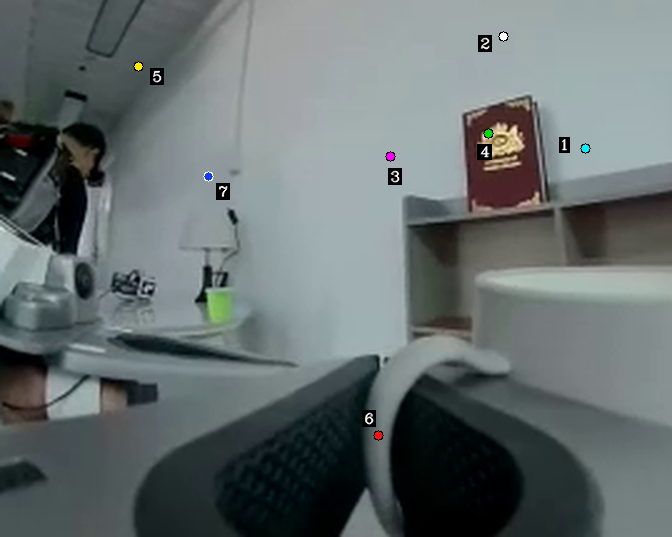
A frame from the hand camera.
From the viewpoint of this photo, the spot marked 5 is 284 centimeters away.
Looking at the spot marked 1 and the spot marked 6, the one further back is the spot marked 1.
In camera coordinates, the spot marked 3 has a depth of 95 centimeters.
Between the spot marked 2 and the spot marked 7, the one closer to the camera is the spot marked 2.
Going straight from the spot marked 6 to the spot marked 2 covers 88 centimeters.
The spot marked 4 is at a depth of 67 centimeters.
